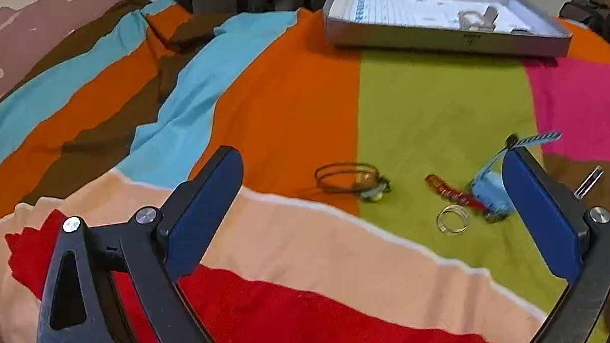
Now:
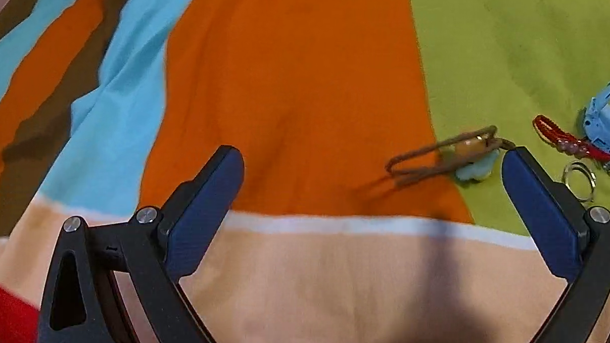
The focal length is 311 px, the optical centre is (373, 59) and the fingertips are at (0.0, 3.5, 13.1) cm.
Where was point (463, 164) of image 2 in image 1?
[364, 190]
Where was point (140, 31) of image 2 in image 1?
[195, 94]
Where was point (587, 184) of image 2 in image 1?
[460, 223]
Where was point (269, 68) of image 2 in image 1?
[271, 128]
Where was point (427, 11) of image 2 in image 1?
[368, 108]
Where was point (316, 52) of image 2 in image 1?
[297, 125]
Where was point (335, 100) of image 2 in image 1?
[302, 148]
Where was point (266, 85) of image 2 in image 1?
[268, 136]
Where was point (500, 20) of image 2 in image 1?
[418, 114]
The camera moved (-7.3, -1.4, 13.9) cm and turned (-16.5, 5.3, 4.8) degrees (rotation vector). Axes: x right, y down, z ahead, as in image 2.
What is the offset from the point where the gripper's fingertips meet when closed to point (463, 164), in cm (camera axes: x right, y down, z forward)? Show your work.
Match in image 1: (364, 190)
Lens distortion: small
Corrected for the turn = (364, 190) rotated by (16.5, -5.3, -4.8) degrees = (343, 95)
Parallax in x = 343 - 463 = -120 px
Pixels from centre = 343 - 373 = -30 px
Depth = (focal length × move right - pixels from centre × move ahead) / parallax = (311 × (-7.3) - (-30) × 13.9) / (-120) = (-2270.3 - (-417)) / (-120) = -1853.3 / (-120) = 15.4 cm
Right of the camera ≈ 4.8 cm
Down from the camera ≈ 5.6 cm
From the fingertips = (right, down, depth) - fingertips = (4.8, 5.6, 15.4) - (0.0, 3.5, 13.1) = (4.8, 2.1, 2.3) cm
Between the fingers? no
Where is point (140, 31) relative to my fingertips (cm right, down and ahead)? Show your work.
Match in image 1: (195, 94)
Lens distortion: too large to triangulate
Estimated depth ≈ 22.0 cm
Right of the camera ≈ -20.9 cm
Down from the camera ≈ -2.6 cm
From the fingertips = (right, down, depth) - fingertips = (-20.9, -2.6, 22.0) - (0.0, 3.5, 13.1) = (-20.9, -6.1, 8.9) cm
Between the fingers? no
